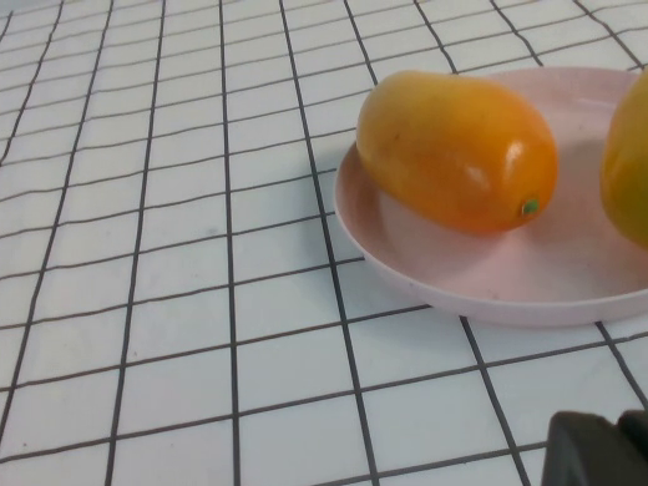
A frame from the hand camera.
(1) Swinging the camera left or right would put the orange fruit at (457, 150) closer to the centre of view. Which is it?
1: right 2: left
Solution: 1
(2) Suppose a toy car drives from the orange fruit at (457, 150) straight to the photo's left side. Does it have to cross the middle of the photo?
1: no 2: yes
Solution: 2
